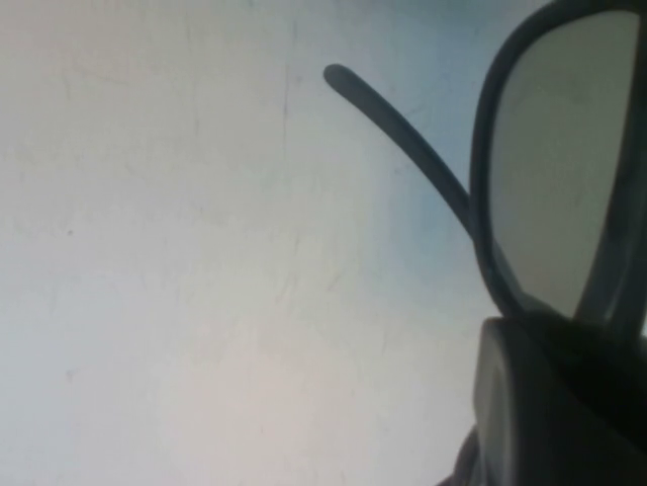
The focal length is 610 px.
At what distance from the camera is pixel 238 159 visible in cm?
18.4

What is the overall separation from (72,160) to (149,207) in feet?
0.082

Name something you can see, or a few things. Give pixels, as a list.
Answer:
- lens (555, 173)
- glasses (404, 132)

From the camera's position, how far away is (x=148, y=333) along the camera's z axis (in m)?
0.200

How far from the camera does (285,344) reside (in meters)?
0.207

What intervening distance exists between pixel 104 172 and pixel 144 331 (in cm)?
5.3

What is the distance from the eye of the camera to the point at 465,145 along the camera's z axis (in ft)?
0.626

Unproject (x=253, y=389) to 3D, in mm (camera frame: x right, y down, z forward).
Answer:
(-21, 48, 212)

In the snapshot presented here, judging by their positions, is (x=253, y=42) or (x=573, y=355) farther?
(x=253, y=42)

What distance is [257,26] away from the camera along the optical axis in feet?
0.564

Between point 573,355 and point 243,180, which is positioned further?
point 243,180

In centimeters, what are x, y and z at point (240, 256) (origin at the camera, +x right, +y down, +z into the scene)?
(-2.4, 0.2, 19.5)

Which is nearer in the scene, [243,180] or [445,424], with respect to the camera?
[243,180]

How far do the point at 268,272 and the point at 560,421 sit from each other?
129mm

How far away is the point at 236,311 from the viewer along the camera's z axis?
201 millimetres

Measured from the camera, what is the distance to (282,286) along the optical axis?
0.200 meters

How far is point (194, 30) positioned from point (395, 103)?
0.062 m

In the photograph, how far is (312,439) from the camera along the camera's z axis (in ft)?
0.727
